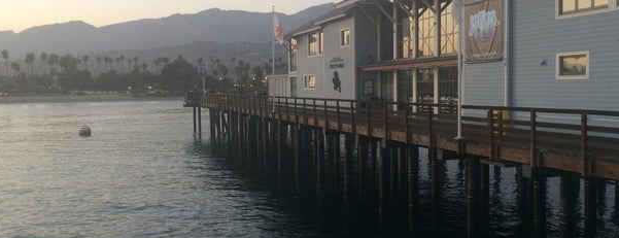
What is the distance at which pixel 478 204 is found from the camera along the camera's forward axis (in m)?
16.2

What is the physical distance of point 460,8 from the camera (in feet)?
54.2

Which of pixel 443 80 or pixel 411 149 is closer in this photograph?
pixel 411 149

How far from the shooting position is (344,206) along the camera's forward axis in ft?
77.6

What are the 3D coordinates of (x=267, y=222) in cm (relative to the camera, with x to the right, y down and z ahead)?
(-150, 367, 2213)

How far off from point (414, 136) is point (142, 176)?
804 inches

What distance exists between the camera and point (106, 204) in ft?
85.9

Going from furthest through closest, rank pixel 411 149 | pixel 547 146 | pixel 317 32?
pixel 317 32 > pixel 411 149 > pixel 547 146

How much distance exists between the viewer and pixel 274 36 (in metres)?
34.5

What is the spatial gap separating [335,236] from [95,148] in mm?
35516

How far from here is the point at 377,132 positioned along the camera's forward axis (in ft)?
66.9

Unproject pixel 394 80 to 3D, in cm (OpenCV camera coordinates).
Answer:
(446, -199, 3227)

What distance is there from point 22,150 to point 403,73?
106 ft

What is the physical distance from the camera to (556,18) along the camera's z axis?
1852cm

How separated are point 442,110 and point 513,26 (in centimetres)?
728

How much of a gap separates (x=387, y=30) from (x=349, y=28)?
229 centimetres

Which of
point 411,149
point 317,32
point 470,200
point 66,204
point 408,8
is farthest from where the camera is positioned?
point 317,32

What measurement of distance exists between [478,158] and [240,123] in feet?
105

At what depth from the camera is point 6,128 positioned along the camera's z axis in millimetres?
75111

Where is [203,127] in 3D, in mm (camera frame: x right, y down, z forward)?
(-12436, 967, 73072)

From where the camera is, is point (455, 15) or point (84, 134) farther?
point (84, 134)

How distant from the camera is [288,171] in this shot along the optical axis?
33.5 m

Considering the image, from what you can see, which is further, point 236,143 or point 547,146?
point 236,143
